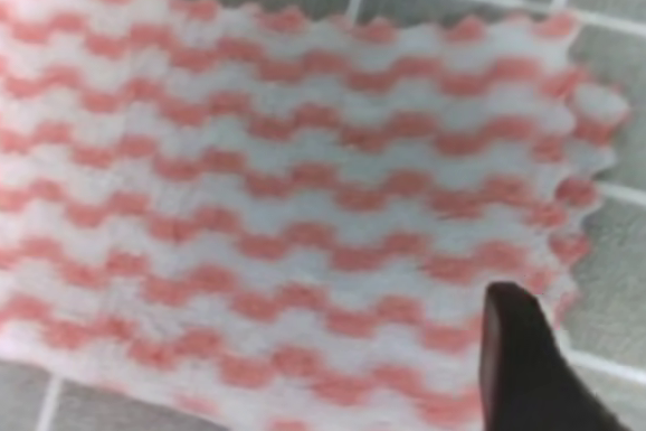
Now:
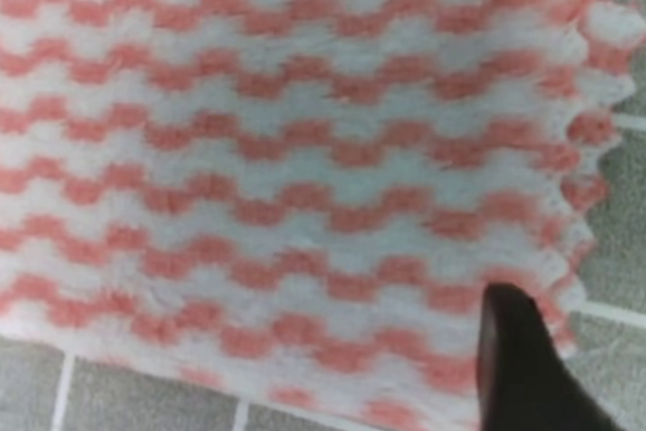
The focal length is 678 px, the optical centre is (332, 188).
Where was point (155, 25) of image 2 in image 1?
[171, 63]
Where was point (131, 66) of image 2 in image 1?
[143, 100]
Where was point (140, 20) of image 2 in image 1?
[156, 58]
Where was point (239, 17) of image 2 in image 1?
[254, 64]
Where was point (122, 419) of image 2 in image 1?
out of view
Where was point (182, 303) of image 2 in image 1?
[181, 331]
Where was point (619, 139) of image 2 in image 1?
[601, 204]
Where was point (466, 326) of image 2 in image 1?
[461, 364]
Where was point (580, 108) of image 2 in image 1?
[567, 172]
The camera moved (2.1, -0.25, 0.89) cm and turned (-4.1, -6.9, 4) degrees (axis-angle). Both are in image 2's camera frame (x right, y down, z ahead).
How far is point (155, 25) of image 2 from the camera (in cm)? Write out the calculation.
Match in image 1: (171, 63)
Lens distortion: small
With the camera's turn undone = (171, 63) rotated by (4.1, 6.9, -4) degrees = (244, 24)
Shift in x = 244 - 155 = 89 px
Pixels from centre = 244 - 332 = -88 px
Depth = (focal length * move right - pixels from centre * move ahead) / shift = (678 * 2.1 - (-88) * 0.89) / 89 = (1423.8 - (-78.32)) / 89 = 1502.12 / 89 = 16.9 cm
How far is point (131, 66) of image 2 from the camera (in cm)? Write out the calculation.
Match in image 1: (143, 100)
Lens distortion: small
With the camera's turn undone = (143, 100) rotated by (4.1, 6.9, -4) degrees = (220, 64)
Shift in x = 220 - 131 = 89 px
Pixels from centre = 220 - 332 = -112 px
Depth = (focal length * move right - pixels from centre * move ahead) / shift = (678 * 2.1 - (-112) * 0.89) / 89 = (1423.8 - (-99.68)) / 89 = 1523.48 / 89 = 17.1 cm
